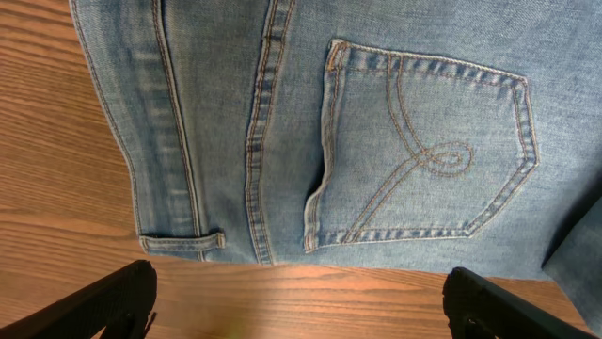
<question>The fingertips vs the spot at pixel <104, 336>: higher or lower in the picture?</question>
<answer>Higher.</answer>
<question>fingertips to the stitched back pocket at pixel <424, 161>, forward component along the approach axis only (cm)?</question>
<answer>Approximately 11.8cm.</answer>
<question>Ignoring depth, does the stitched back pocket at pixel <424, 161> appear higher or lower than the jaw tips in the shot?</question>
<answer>Higher.</answer>
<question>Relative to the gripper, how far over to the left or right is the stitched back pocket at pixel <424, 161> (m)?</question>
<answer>0.084m right.</answer>
